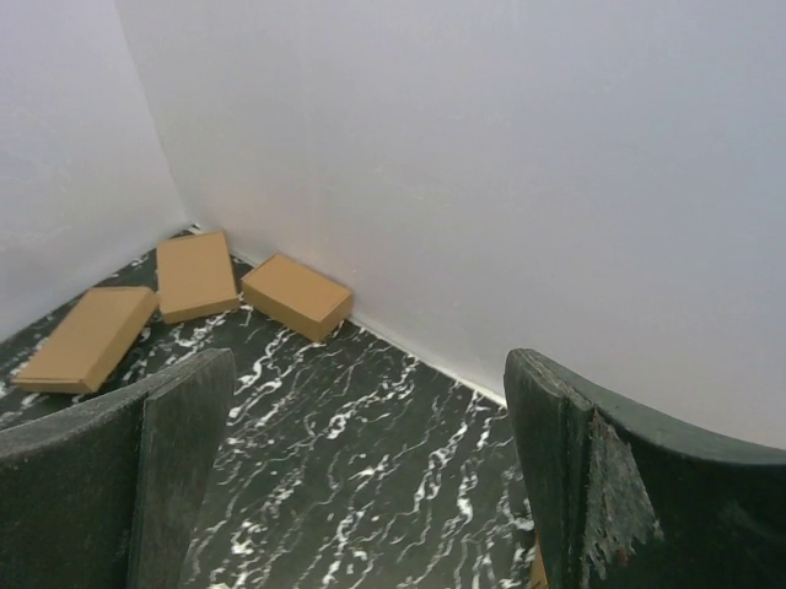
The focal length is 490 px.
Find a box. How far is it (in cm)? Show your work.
Position in the image: (194, 264)
Edges: (158, 283), (231, 269)
Apparent span = √((231 - 158)² + (283 - 269)²) = 74 px
Actual span ≈ 13.0 cm
Depth = focal length · actual span / apparent span = 490 · 13.0 / 74 = 86.1 cm
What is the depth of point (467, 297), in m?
0.721
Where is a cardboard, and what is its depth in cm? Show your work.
Position in the image: (91, 340)
Edges: (49, 392), (136, 287)
Apparent span = √((136 - 49)² + (392 - 287)²) = 136 px
Actual span ≈ 20.8 cm
Depth = focal length · actual span / apparent span = 490 · 20.8 / 136 = 74.9 cm
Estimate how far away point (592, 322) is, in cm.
62.2
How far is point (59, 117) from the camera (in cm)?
77.1
